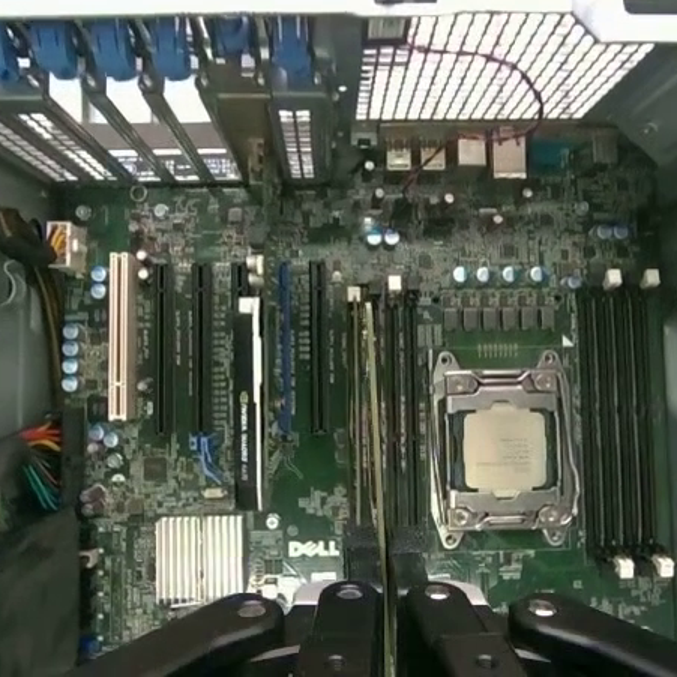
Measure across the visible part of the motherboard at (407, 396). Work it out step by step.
Real size ≈ 30.7 cm
Edges: (86, 413), (663, 384)
Apparent size = √((663 - 86)² + (413 - 384)²) = 578 px
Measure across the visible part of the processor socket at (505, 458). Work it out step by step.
Real size ≈ 8.3 cm
Edges: (505, 370), (505, 529)
Apparent size = 529 - 370 = 159 px
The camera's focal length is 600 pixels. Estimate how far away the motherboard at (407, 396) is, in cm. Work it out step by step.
Depth = focal length × real size / apparent size = 600 × 30.7 / 578 = 31.9 cm
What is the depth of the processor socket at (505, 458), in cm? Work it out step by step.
Depth = focal length × real size / apparent size = 600 × 8.3 / 159 = 31.3 cm
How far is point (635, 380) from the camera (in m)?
0.319
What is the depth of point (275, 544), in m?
0.310
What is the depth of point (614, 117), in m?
0.280
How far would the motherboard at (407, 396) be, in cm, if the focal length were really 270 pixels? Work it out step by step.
Depth = focal length × real size / apparent size = 270 × 30.7 / 578 = 14.3 cm
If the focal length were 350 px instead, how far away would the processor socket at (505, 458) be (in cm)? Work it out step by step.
Depth = focal length × real size / apparent size = 350 × 8.3 / 159 = 18.3 cm
